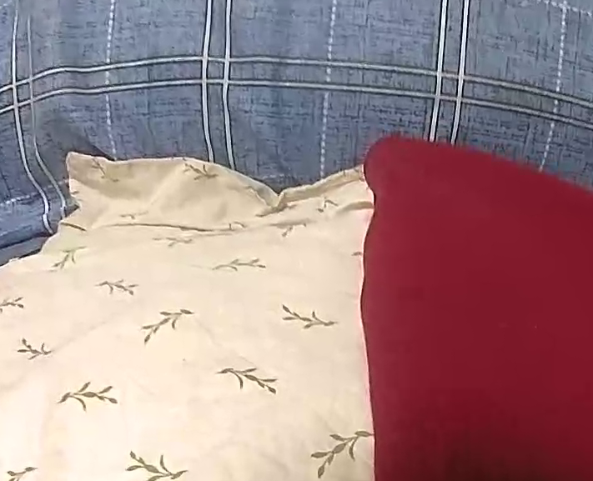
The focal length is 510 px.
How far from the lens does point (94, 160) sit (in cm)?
34.9

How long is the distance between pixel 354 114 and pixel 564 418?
25.7cm

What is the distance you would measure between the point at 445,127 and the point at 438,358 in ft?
0.736

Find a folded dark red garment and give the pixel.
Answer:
[565, 389]

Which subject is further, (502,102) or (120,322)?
(502,102)

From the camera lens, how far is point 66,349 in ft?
0.782

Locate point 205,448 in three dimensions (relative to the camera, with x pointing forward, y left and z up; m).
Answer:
(0.189, 0.038, -0.079)

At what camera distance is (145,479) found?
0.178 metres

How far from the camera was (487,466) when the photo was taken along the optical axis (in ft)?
0.405

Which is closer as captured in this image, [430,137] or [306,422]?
[306,422]

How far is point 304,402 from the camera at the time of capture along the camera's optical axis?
20.6cm

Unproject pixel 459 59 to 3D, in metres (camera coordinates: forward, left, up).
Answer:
(0.328, -0.104, 0.129)

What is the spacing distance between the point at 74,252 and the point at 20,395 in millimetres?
114

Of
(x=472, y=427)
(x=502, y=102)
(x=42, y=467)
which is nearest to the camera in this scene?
(x=472, y=427)

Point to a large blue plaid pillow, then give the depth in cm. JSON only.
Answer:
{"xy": [357, 6], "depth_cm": 32.5}

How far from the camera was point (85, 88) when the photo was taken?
13.26 inches

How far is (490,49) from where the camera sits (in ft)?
1.067

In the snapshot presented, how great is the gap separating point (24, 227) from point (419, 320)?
334mm

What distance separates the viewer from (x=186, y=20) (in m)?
0.328
